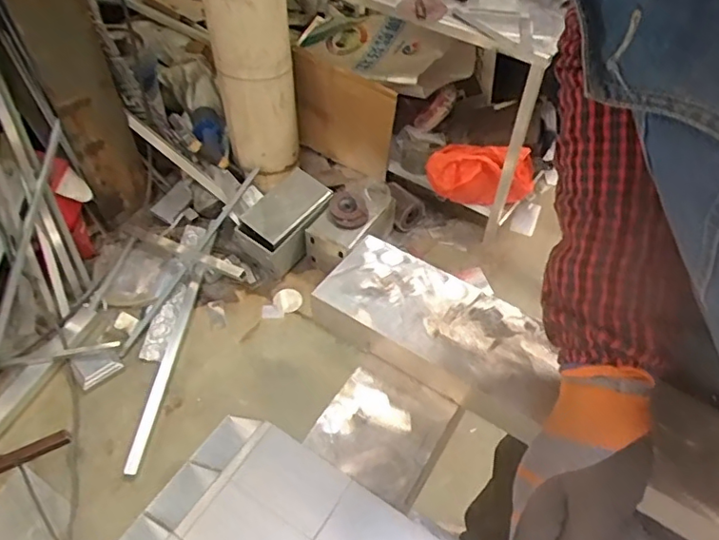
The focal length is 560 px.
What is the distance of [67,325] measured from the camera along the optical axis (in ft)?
4.513

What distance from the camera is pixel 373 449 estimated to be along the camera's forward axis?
0.481 metres

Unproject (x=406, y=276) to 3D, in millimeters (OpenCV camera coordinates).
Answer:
(47, 6, 554)

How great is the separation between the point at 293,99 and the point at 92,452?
0.995 metres

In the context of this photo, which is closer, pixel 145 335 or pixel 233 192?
pixel 145 335

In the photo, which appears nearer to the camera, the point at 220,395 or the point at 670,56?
the point at 670,56

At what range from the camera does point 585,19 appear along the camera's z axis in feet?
0.788

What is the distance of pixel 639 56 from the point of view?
224mm

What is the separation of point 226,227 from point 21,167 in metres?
0.528

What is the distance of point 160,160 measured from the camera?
5.355 feet

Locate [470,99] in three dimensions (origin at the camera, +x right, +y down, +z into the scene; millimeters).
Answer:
(343, -528, 1732)

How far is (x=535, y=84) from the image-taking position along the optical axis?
124.4cm

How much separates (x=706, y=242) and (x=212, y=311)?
52.53 inches

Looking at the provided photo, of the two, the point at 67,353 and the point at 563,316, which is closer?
the point at 563,316

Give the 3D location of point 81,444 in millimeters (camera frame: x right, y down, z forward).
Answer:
(-606, 380, 1219)

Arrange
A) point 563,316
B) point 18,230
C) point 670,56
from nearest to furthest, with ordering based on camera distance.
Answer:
point 670,56 < point 563,316 < point 18,230

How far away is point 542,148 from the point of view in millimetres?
1636

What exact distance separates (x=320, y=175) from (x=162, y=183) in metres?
0.481

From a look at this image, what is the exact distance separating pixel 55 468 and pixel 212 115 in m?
1.023

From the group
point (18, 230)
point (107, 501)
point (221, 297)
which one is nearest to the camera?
point (107, 501)

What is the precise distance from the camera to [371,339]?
1.786 feet

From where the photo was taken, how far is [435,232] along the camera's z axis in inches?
64.08

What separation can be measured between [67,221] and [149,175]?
0.931 ft
